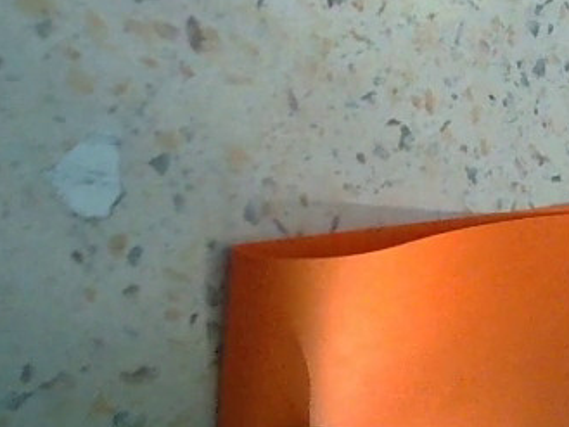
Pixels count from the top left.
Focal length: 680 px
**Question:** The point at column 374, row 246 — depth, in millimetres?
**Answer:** Around 94mm

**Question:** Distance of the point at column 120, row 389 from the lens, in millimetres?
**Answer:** Around 76mm

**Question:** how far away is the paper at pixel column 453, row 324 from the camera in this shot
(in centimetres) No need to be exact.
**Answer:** Around 11cm

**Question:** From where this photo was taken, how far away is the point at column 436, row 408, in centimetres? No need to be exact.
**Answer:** Around 11cm

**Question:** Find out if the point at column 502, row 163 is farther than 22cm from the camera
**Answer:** No

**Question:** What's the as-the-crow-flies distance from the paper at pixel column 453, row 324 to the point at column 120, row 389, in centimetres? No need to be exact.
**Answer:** Around 5cm

